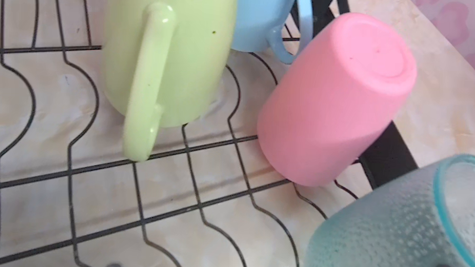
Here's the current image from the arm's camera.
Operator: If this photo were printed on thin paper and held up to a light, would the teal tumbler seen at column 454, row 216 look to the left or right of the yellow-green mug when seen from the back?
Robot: left
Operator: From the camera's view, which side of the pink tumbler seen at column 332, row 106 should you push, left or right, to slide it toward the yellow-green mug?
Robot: right
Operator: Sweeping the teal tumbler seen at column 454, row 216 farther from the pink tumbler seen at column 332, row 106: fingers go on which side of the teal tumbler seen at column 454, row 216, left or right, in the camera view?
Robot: left
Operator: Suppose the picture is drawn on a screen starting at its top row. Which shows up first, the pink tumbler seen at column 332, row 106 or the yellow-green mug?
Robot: the yellow-green mug
